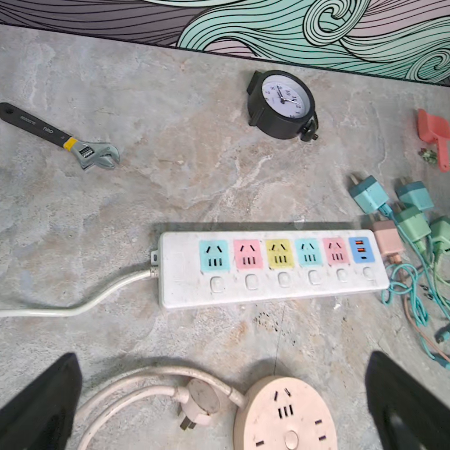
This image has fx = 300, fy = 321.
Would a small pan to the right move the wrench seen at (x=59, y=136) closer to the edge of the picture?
Yes.

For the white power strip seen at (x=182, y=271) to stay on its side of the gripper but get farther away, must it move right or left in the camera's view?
Left.

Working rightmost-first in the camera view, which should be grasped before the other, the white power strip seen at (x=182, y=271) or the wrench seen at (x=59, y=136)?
The white power strip.

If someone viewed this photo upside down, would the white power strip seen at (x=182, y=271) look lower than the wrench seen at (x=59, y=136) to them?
No.

